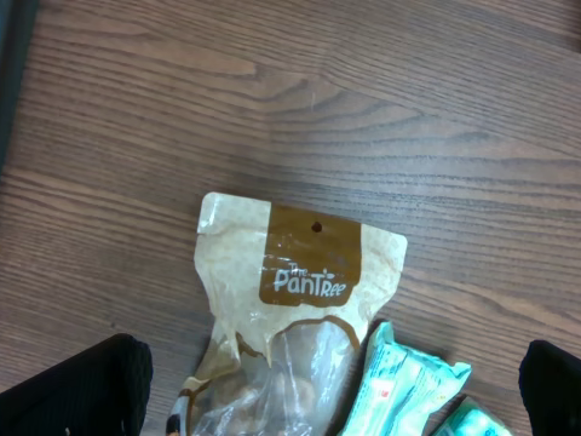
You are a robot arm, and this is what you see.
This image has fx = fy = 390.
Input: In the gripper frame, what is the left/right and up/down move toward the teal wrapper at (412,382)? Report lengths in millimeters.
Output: right: 58, down: 153
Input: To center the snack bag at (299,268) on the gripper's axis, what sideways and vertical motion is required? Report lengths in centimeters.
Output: left: 2.0, down: 6.8
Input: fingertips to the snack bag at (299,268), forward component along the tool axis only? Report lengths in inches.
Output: 5.6
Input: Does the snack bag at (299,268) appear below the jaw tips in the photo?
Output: no
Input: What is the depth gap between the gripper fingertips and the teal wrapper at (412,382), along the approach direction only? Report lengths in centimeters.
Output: 12.8
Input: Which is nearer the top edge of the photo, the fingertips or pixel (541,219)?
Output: pixel (541,219)
